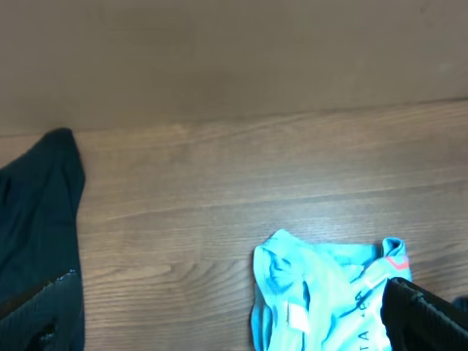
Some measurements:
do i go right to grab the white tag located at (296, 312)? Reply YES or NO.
YES

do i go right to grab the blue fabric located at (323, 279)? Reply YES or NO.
YES

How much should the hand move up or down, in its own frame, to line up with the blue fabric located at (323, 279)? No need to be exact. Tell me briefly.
The gripper should go 0.26 m down.

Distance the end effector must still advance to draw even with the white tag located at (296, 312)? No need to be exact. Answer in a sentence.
The approach depth from the fingertips to the white tag located at (296, 312) is about 0.23 m.

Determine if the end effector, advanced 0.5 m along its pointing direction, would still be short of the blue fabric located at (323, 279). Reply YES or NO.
NO

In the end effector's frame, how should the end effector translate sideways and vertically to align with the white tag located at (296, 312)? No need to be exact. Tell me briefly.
The gripper should go 0.08 m right and 0.28 m down.

